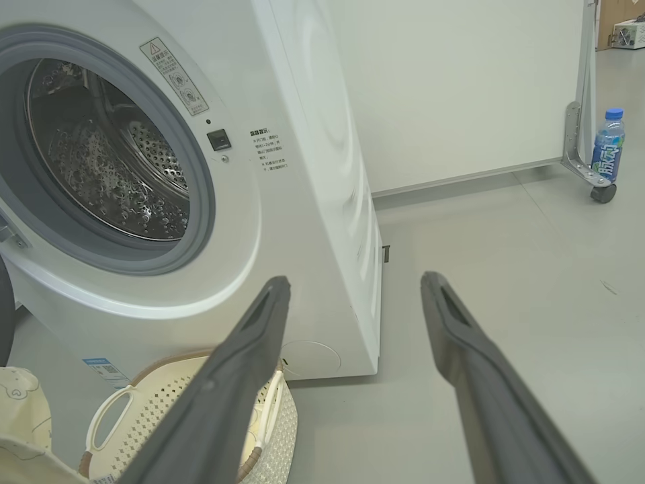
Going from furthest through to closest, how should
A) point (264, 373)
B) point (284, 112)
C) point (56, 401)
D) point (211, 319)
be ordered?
point (56, 401) → point (211, 319) → point (284, 112) → point (264, 373)

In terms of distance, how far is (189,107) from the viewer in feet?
1.22

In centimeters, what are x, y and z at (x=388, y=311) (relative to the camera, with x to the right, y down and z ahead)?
(14.1, 15.0, 71.3)

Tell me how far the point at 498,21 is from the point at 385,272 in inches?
26.04

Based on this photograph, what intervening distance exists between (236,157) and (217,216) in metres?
0.09

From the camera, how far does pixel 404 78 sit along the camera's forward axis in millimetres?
844

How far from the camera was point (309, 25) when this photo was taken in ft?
1.41

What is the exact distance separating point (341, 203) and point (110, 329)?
0.46 m

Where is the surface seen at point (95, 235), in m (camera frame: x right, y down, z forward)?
(-0.350, -0.010, 0.548)

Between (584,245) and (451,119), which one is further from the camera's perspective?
(451,119)

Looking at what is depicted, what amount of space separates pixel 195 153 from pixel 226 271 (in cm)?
17.7

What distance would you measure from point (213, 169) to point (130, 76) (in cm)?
12.1

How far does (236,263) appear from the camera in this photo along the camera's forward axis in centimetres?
48.8

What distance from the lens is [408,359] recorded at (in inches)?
23.55

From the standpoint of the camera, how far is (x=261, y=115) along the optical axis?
13.62 inches

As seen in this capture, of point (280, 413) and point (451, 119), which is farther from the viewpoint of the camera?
point (451, 119)

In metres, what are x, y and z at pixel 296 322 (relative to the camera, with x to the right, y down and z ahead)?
(-0.039, 0.122, 0.514)

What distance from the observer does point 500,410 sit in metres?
0.06

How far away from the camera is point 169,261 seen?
0.51 meters

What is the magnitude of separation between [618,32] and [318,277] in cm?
270.6

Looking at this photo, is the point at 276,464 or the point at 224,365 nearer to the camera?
the point at 224,365

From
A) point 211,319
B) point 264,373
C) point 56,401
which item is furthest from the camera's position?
point 56,401

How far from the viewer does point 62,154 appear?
0.55 meters
